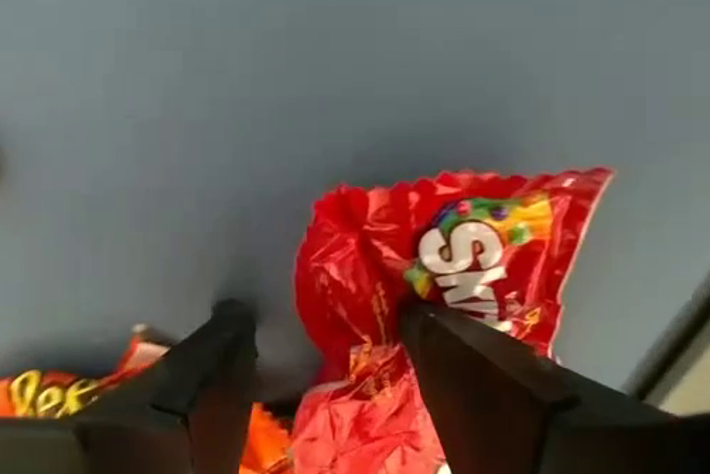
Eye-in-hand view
Where does the red wrapper at (454, 295) lie vertically with respect to the gripper's line of approach, according to the wrist camera, in cm? Number only. Use signs: + is up. -> 1.6
Is the target, the red wrapper at (454, 295), left or right of where the fingers are? -> right
